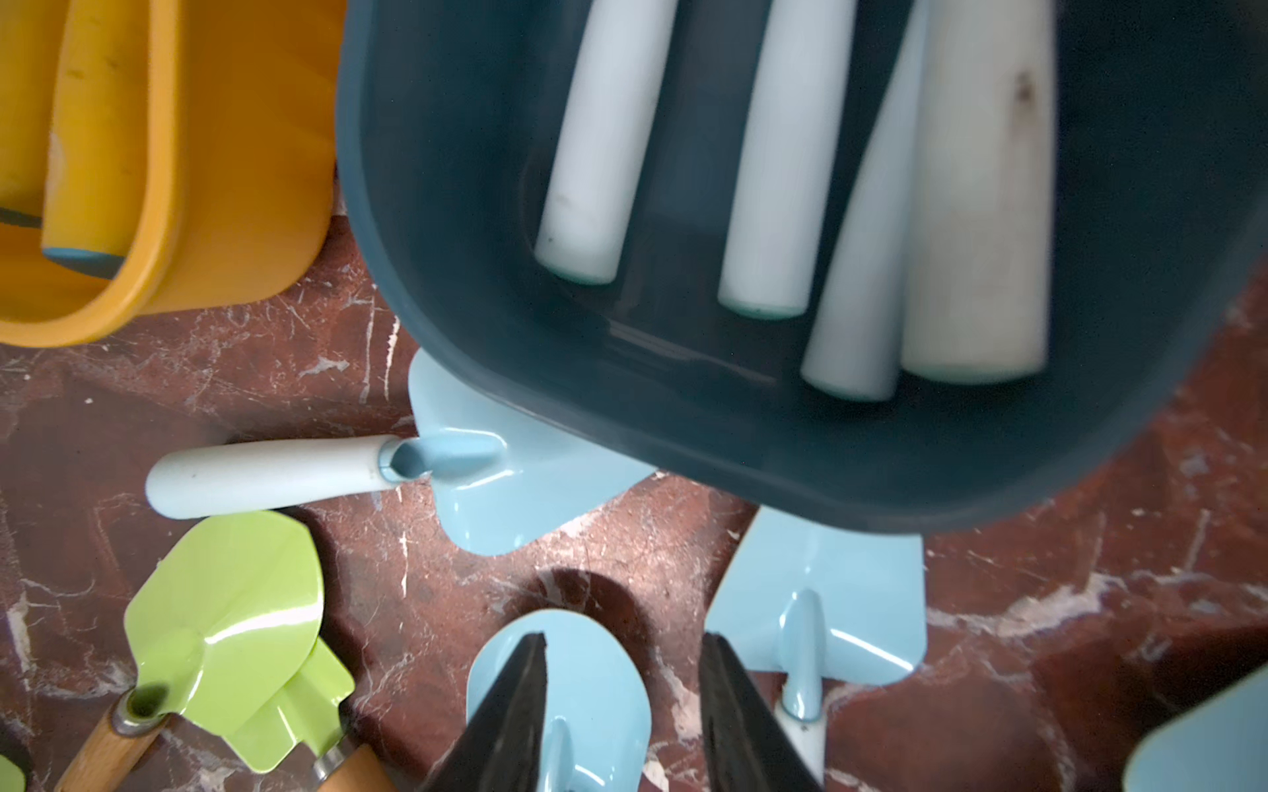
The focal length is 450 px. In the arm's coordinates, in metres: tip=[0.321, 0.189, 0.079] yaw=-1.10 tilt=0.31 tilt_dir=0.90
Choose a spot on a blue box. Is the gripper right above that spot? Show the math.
Blue box: pixel (440, 308)
Where the gripper would land: (650, 505)
Offset right in the image: about -0.044 m
Offset up in the image: about 0.067 m
Image right, in the arm's axes = (cos(yaw), sin(yaw)) = (cos(-1.10), sin(-1.10)) = (0.454, -0.891)
Image up, in the arm's axes = (-sin(yaw), cos(yaw)) = (0.891, 0.454)
Move = offset right * image right + offset up * image up = -0.044 * (0.454, -0.891) + 0.067 * (0.891, 0.454) = (0.040, 0.070) m
Goal = tip + move = (0.321, 0.189) + (0.040, 0.070) = (0.361, 0.259) m
Length of the move = sqrt(0.040^2 + 0.070^2) = 0.081 m
Lined up (within 0.02 m)? 0.081 >= 0.02, so no
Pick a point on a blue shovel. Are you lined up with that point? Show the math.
Blue shovel: pixel (596, 680)
Where the gripper would land: (650, 505)
Offset right in the image: about -0.019 m
Offset up in the image: about -0.062 m
Image right, in the arm's axes = (cos(yaw), sin(yaw)) = (cos(-1.10), sin(-1.10)) = (0.454, -0.891)
Image up, in the arm's axes = (-sin(yaw), cos(yaw)) = (0.891, 0.454)
Move = offset right * image right + offset up * image up = -0.019 * (0.454, -0.891) + (-0.062) * (0.891, 0.454) = (-0.064, -0.011) m
Goal = tip + move = (0.321, 0.189) + (-0.064, -0.011) = (0.257, 0.178) m
Length of the move = sqrt((-0.064)^2 + (-0.011)^2) = 0.065 m
Lined up (within 0.02 m)? 0.065 >= 0.02, so no
